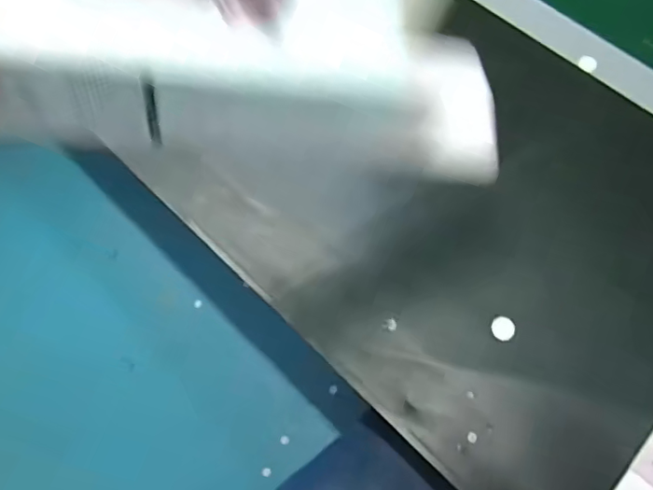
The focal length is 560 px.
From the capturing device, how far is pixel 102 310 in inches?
29.17

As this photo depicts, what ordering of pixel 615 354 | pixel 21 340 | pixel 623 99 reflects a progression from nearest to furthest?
pixel 615 354
pixel 623 99
pixel 21 340

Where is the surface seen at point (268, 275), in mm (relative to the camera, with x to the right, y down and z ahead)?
(-45, 25, 475)

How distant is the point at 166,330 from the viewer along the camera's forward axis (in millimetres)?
775

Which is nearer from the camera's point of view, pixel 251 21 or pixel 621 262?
pixel 251 21

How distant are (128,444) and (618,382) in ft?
2.000

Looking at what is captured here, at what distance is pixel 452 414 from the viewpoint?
355mm

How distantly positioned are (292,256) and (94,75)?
28.6 cm

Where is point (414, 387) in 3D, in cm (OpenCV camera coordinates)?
(6.0, 9.4, 37.3)

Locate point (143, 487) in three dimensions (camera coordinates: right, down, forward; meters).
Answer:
(-0.221, 0.300, 0.756)

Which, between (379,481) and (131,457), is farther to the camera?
(131,457)

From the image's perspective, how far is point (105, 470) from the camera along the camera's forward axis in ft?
2.427

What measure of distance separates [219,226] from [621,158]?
0.313m

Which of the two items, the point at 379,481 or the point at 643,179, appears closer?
the point at 643,179

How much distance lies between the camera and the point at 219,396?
0.801 meters

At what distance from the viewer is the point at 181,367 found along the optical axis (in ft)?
2.572

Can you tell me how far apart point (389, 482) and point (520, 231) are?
22.6 cm

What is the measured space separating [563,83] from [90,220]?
0.561m

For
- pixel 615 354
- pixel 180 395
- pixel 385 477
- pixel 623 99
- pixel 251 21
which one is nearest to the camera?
pixel 251 21

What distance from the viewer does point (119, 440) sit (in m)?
0.751

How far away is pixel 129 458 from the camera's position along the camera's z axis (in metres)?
0.755

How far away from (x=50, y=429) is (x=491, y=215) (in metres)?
0.568

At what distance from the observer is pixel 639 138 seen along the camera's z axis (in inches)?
15.30
